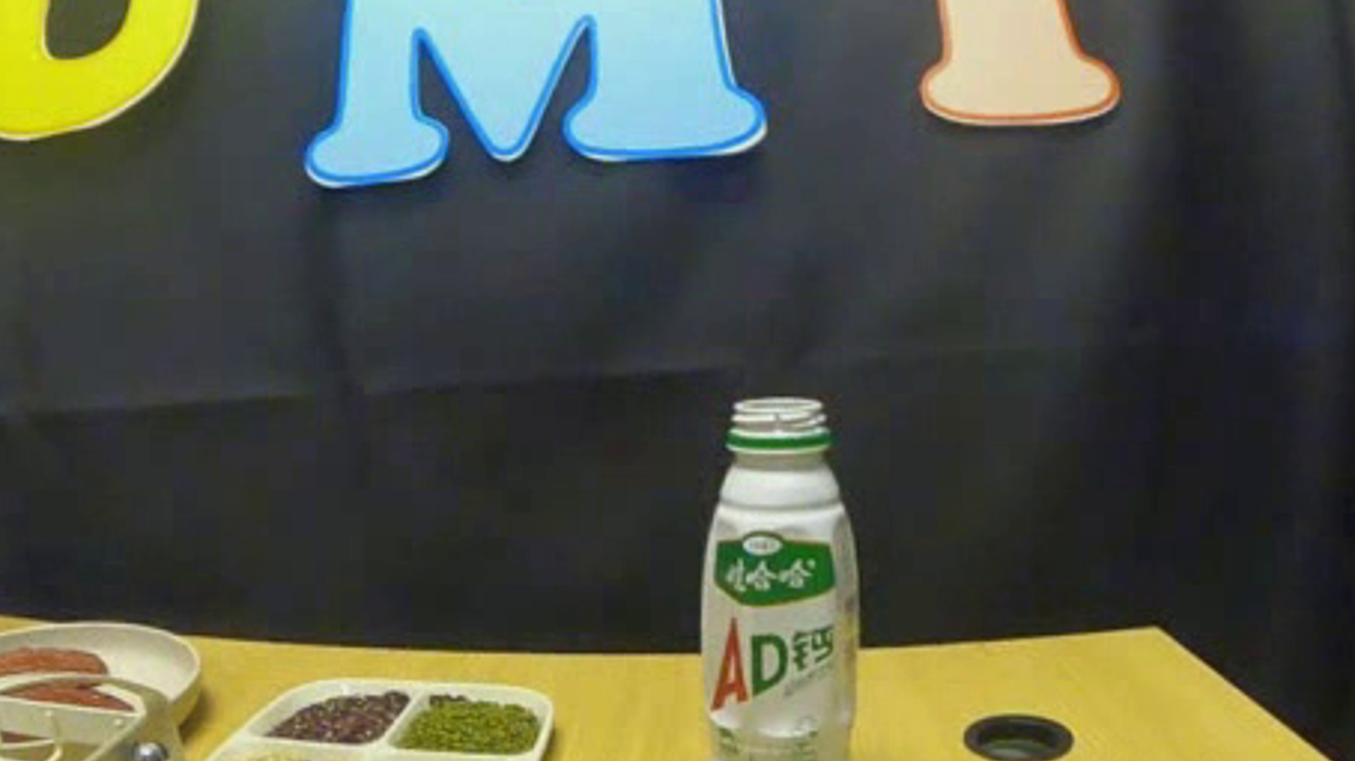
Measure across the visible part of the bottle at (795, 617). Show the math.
True size ≈ 5.9 cm
Edge pixels: (699, 617), (858, 617)
Size in pixels = 858 − 699 = 159 px
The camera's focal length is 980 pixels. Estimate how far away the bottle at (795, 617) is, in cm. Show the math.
Distance = focal length × true size ÷ size in pixels = 980 × 5.9 ÷ 159 = 36.4 cm
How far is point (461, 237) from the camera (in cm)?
69.0
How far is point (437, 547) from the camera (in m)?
0.71
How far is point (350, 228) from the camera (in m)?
0.69
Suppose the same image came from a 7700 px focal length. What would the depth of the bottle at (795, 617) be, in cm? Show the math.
Distance = focal length × true size ÷ size in pixels = 7700 × 5.9 ÷ 159 = 285.7 cm
